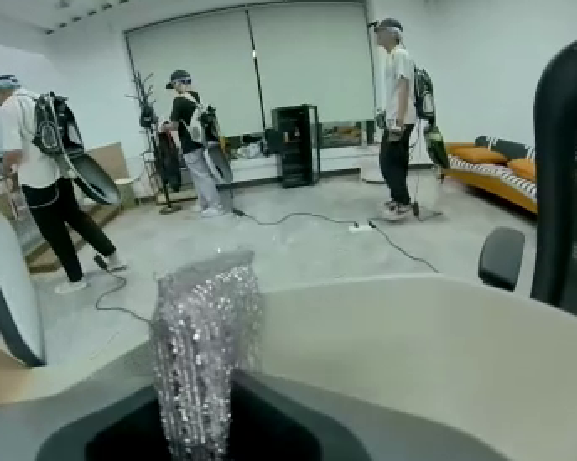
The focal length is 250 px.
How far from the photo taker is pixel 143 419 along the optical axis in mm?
58

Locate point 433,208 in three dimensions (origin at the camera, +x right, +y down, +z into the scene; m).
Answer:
(1.494, -0.230, 2.577)

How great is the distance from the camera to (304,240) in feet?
6.822

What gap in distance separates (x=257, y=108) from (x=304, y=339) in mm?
3804

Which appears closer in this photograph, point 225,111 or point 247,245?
point 247,245

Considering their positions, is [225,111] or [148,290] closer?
[148,290]

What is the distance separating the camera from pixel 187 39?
9.247 ft

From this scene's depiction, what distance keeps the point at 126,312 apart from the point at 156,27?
365.4cm

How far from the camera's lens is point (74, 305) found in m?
1.363

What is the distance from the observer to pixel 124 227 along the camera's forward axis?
2.626 meters

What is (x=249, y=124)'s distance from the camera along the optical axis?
11.583 feet

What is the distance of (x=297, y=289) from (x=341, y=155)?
3.817 metres

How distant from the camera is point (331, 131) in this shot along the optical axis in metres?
3.836

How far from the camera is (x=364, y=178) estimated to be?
3432 millimetres

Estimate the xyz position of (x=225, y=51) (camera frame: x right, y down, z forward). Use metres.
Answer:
(-0.725, -2.474, 3.021)

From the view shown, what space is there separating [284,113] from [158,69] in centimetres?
185.8

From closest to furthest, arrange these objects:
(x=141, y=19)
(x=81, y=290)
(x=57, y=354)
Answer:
(x=57, y=354) < (x=81, y=290) < (x=141, y=19)
